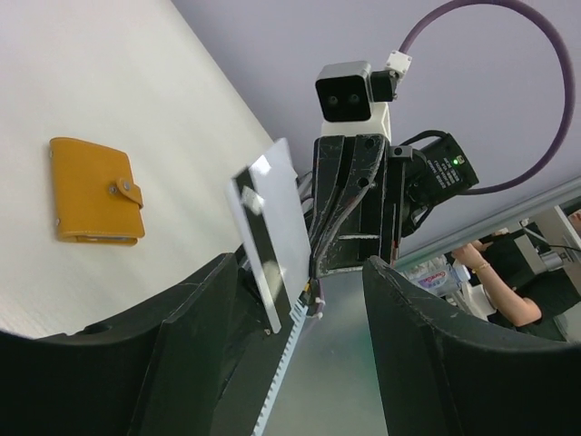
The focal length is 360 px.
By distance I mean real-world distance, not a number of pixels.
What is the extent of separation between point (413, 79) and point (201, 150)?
1.370 ft

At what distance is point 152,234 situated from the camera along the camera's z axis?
0.390 metres

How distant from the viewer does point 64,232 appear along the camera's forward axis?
30.3 centimetres

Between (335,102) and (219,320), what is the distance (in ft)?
0.715

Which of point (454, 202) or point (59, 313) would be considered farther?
point (454, 202)

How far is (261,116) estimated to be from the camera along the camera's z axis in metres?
0.788

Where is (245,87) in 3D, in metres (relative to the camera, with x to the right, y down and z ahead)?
(-0.107, -0.284, 0.767)

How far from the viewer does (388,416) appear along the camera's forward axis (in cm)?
10.7

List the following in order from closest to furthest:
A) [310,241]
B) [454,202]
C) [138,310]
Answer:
1. [138,310]
2. [310,241]
3. [454,202]

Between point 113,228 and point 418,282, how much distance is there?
625 mm

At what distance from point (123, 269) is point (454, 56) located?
635 mm

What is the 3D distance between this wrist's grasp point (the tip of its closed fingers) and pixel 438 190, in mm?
221

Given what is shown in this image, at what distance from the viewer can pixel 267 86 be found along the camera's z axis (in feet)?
2.476

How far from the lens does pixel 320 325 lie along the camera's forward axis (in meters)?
0.565

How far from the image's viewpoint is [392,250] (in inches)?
10.57

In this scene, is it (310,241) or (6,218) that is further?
(6,218)

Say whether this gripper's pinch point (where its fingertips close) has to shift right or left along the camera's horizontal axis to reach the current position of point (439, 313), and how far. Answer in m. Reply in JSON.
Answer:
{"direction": "right", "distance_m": 0.034}

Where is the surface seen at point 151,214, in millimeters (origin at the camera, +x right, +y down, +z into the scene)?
(-164, -4, 402)

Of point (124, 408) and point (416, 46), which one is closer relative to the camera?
point (124, 408)

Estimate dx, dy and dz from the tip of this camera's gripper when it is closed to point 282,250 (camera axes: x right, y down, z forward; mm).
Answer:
(-7, -3, 29)

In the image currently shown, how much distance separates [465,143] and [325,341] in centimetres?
46.3

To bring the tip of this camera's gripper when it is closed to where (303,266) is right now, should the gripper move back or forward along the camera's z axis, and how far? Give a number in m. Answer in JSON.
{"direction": "forward", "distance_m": 0.053}

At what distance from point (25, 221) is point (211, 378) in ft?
0.897

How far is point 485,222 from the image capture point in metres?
0.734

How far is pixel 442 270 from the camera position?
73.7 cm

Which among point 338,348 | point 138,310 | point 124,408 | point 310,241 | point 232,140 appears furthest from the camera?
point 232,140

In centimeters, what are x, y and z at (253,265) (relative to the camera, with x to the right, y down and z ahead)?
(-1.8, 2.1, 15.6)
